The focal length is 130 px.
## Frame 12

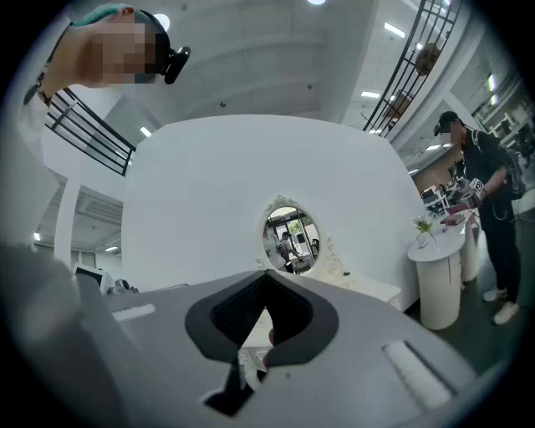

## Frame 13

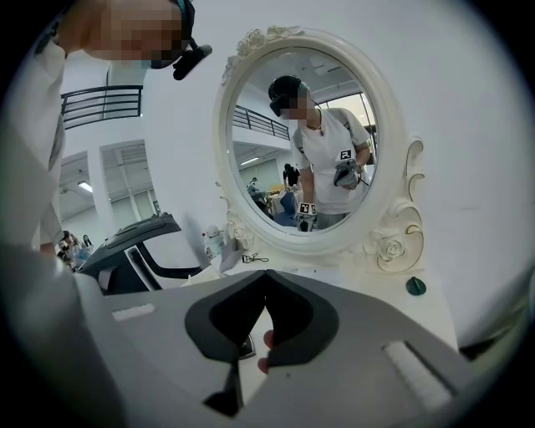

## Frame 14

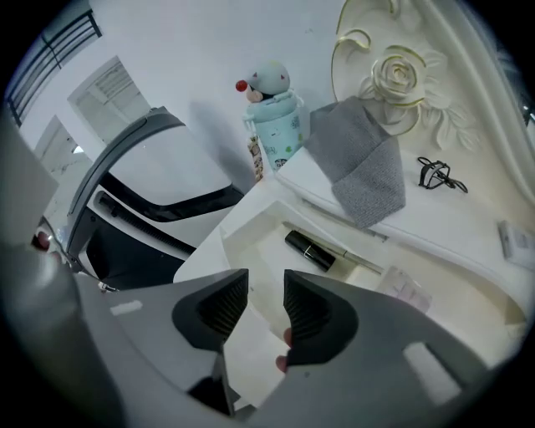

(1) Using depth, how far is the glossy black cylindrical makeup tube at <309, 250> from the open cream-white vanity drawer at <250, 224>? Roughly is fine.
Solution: 0.1m
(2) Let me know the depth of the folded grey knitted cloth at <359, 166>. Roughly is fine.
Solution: 0.1m
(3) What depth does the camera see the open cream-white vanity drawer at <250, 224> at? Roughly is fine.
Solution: 0.2m
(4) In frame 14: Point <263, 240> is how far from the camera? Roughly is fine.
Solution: 0.2m
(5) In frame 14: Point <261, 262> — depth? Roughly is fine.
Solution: 0.2m
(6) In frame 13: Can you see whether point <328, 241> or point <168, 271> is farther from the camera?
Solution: Point <168, 271>
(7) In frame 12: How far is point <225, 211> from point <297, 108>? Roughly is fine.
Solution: 4.7m
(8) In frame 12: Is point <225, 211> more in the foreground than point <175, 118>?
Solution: Yes
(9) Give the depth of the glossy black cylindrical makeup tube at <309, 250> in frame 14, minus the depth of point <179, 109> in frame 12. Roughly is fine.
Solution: -2.7m
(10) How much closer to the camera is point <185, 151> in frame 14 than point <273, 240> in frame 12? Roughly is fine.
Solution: 0.7m
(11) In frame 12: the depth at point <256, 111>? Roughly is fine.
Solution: 3.6m
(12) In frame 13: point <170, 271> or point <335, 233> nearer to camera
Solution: Point <335, 233>
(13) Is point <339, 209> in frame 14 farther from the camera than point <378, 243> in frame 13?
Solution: No
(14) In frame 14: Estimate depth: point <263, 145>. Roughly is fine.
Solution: 0.2m
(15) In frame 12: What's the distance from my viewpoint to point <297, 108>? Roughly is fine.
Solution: 3.7m
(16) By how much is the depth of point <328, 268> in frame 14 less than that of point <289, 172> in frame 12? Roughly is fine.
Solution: 1.0m
